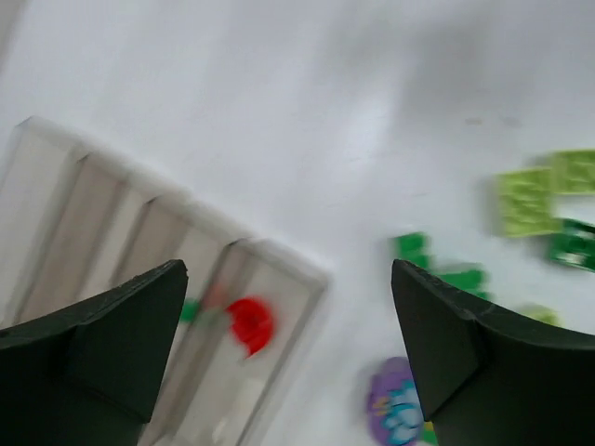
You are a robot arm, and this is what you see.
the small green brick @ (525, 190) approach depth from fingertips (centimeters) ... 10
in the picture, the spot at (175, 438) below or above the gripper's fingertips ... below
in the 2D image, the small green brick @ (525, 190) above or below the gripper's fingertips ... above
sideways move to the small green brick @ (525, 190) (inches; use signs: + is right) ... +7
